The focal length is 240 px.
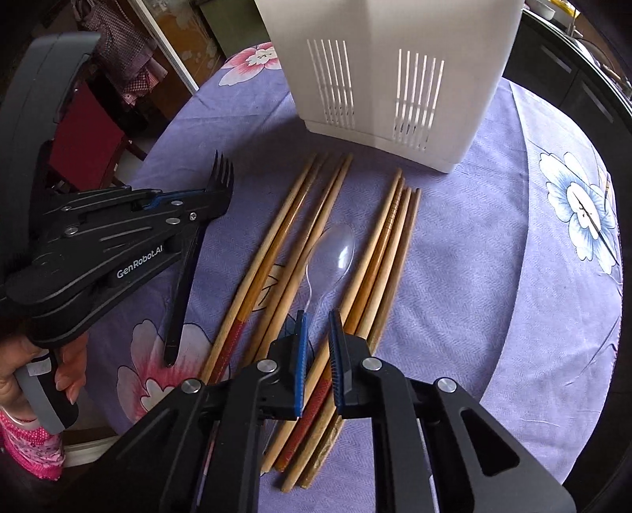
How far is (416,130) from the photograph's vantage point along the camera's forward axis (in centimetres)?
13.7

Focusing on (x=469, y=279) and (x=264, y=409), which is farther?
(x=469, y=279)

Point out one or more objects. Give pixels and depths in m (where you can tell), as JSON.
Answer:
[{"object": "white slotted utensil holder", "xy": [387, 59], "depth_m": 0.093}, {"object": "clear plastic spoon", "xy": [336, 253]}]

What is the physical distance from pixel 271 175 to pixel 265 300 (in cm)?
10.3

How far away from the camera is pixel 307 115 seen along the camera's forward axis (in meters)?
0.175

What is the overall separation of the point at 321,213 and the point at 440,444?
0.154m

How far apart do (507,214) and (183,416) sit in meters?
0.228

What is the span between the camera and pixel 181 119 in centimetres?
25.5

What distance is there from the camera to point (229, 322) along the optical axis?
160 mm

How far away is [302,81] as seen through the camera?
0.138 metres

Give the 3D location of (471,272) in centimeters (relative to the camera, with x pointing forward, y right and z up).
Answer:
(14.1, 10.7, -0.8)

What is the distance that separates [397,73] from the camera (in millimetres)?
99

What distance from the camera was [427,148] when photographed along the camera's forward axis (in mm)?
148

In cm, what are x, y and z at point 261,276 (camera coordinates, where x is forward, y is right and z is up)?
(16.6, -3.6, -1.1)

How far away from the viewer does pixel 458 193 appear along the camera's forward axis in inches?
6.21

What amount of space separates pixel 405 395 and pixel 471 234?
13.5 cm

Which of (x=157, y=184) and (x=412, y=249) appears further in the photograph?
(x=157, y=184)

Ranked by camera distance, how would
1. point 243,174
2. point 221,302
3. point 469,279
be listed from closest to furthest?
point 469,279
point 221,302
point 243,174
